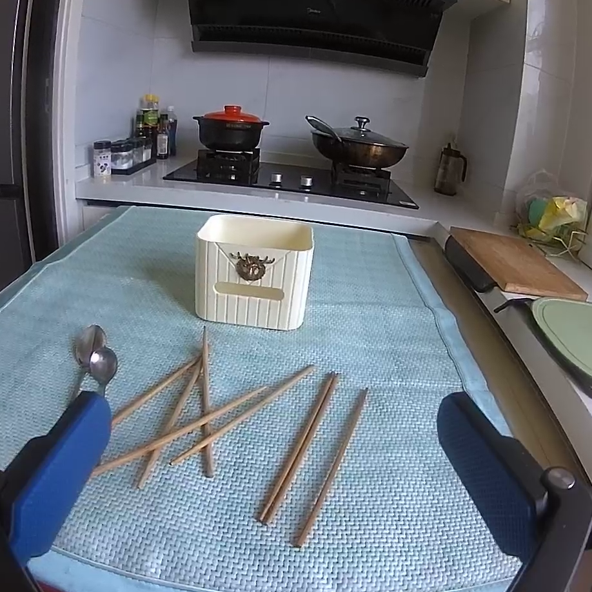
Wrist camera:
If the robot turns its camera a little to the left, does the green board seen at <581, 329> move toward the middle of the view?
No
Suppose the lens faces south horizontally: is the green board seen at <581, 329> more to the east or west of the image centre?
West
